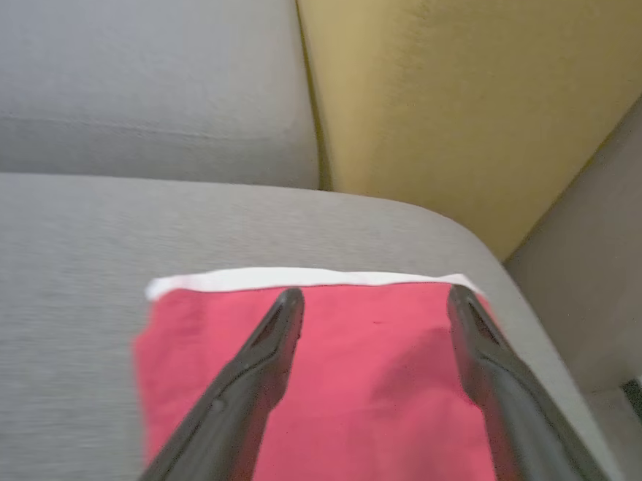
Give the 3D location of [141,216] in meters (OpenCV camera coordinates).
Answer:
(-0.119, -0.015, 0.258)

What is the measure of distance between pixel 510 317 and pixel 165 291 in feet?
0.734

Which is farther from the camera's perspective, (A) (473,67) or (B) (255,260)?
(A) (473,67)

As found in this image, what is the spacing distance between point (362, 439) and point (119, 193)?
0.234 m

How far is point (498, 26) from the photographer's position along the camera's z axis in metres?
0.296

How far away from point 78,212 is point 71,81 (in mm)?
228

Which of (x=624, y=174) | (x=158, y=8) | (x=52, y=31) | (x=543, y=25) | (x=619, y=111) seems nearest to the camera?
(x=543, y=25)

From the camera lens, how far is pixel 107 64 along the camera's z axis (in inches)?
16.98

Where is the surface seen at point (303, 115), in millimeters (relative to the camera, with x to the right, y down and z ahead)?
(-20, -152, 459)

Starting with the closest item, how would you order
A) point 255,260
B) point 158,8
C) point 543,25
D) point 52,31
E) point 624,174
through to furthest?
point 255,260
point 543,25
point 624,174
point 52,31
point 158,8

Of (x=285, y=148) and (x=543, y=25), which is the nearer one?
(x=543, y=25)

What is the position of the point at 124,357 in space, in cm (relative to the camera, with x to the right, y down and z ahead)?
(-9.2, 5.5, 17.6)

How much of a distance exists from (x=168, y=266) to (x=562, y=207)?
509 mm

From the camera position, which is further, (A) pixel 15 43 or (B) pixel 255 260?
(A) pixel 15 43

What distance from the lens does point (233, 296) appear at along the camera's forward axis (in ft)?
0.682

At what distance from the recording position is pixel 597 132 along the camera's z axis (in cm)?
36.8

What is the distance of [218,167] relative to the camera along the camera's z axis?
1.307ft

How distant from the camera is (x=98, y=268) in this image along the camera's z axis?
8.46 inches

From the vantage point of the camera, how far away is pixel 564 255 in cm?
48.9

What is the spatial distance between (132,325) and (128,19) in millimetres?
495

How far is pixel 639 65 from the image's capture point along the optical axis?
1.042ft

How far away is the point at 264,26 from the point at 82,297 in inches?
22.55

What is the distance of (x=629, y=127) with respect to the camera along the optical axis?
38.6 cm
